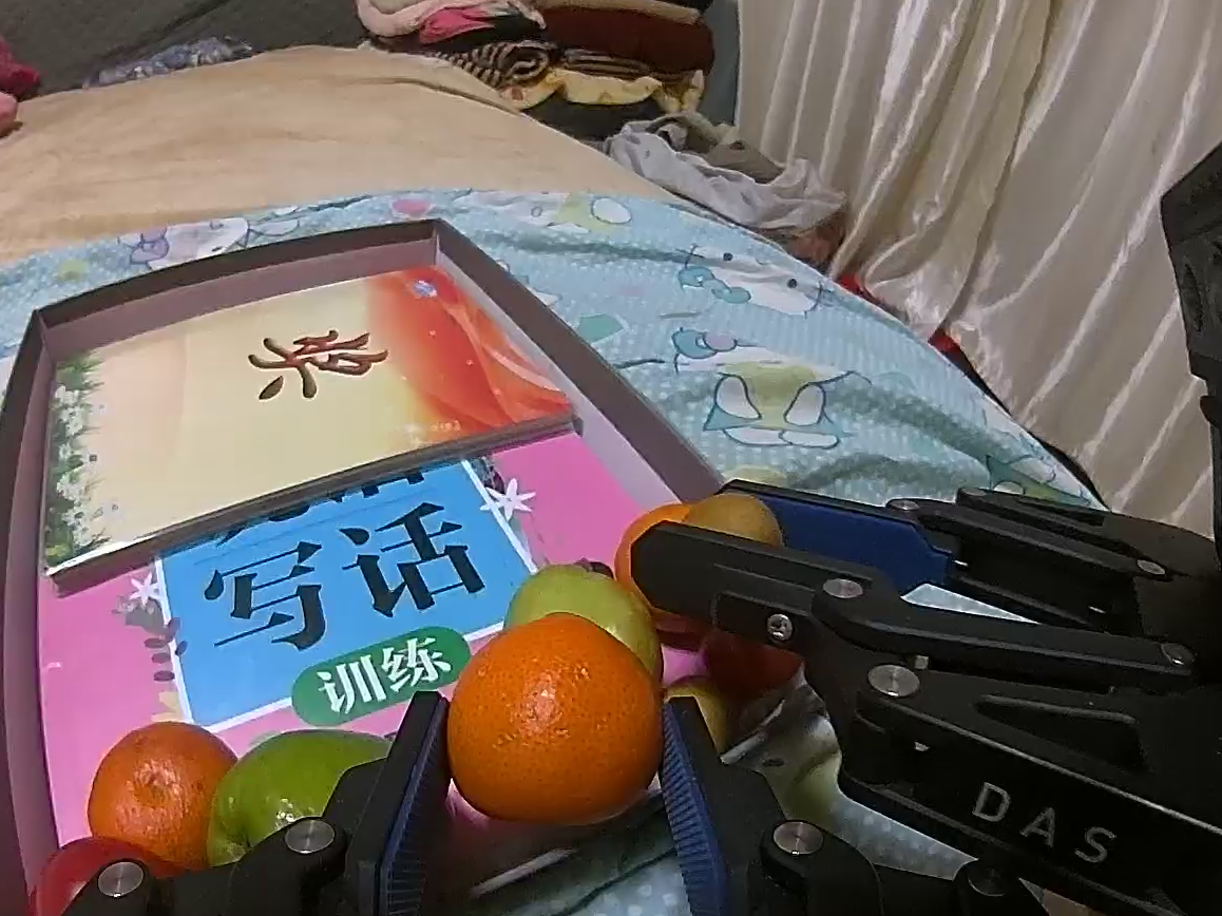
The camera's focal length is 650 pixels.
true width of the large orange located at (557, 707) ... 37mm
the small red tomato located at (76, 859) ↔ the large orange located at (557, 707) distance ... 94mm
the green apple located at (282, 783) z distance from camera ... 101mm
